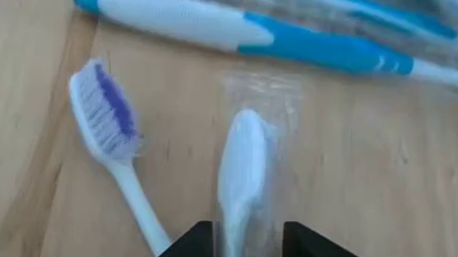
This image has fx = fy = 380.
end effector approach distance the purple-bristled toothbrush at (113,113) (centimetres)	1.4
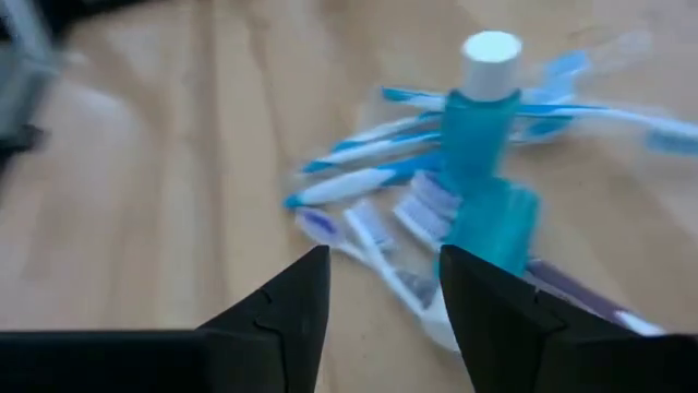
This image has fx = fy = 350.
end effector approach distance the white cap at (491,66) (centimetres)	5.3
